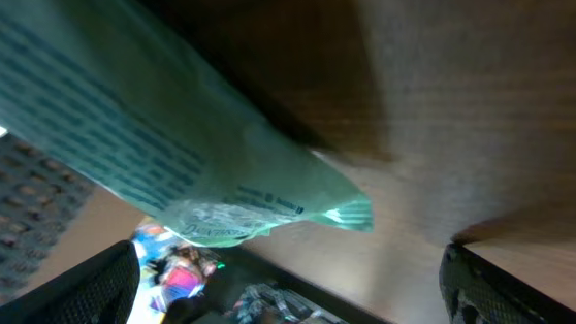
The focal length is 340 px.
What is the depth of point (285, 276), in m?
0.46
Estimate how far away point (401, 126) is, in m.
0.07
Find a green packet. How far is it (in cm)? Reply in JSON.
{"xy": [84, 75], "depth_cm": 6.1}
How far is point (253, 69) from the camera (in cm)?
8.2
